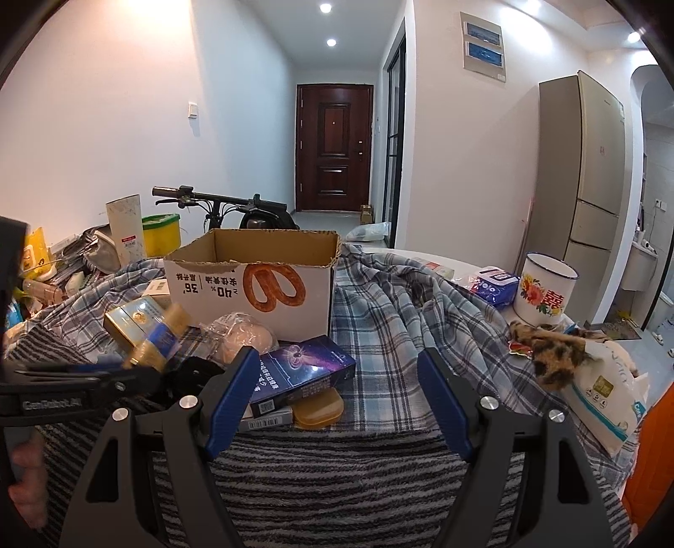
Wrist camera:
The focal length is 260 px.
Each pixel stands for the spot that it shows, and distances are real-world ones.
**Question:** Measure how far the spot at pixel (x=324, y=208) and the spot at pixel (x=173, y=395) are from each other.
**Answer:** About 424.1 cm.

**Question:** What distance is the spot at pixel (x=173, y=395) from the camera at?
**Answer:** About 17.0 cm.

**Question:** So how far away from us is the spot at pixel (x=180, y=358) in this picture?
**Answer:** About 25.2 cm.

**Question:** Determine the additional camera distance of the spot at pixel (x=245, y=179) over the spot at pixel (x=209, y=372).
**Answer:** About 182.5 cm.

**Question:** In terms of depth, which comes first from the camera: the spot at pixel (x=343, y=443) or the spot at pixel (x=324, y=208)?
**Answer:** The spot at pixel (x=343, y=443).

**Question:** Estimate the real-world distance between the spot at pixel (x=343, y=443) and the spot at pixel (x=245, y=179).
**Answer:** About 224.6 cm.

**Question:** Taking 500 cm as the threshold, is the spot at pixel (x=381, y=60) beyond it from the camera? Write 1 for yes and 0 for no.
**Answer:** 0

